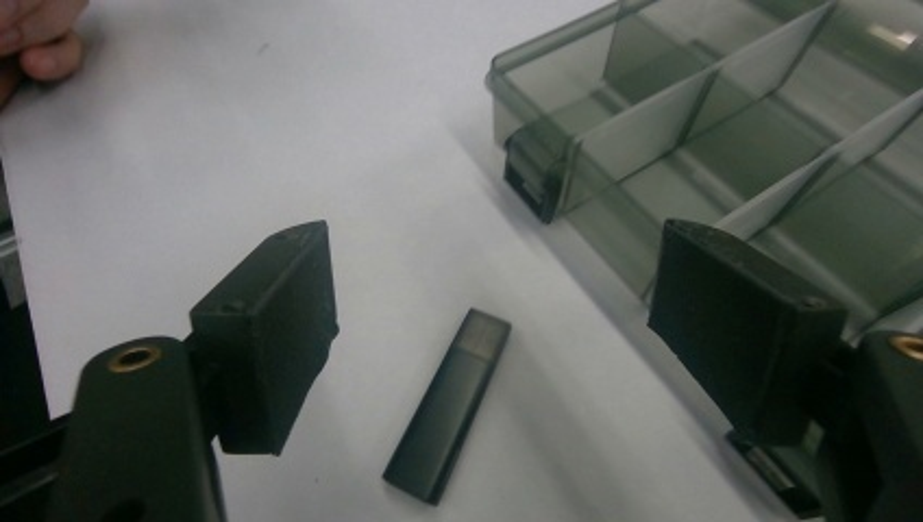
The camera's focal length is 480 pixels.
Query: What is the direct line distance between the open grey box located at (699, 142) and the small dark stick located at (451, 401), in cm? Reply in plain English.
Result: From the open grey box located at (699, 142) to the small dark stick located at (451, 401) it is 14.1 cm.
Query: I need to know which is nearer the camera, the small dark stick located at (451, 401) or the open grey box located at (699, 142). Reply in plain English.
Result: When the small dark stick located at (451, 401) and the open grey box located at (699, 142) are compared by distance to the camera, the closer is the small dark stick.
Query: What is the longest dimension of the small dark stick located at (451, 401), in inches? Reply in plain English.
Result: The physical length of the small dark stick located at (451, 401) comes to roughly 2.3 in.
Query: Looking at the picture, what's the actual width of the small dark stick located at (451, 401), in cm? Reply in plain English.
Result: Side to side, the width of the small dark stick located at (451, 401) is about 1.7 cm.
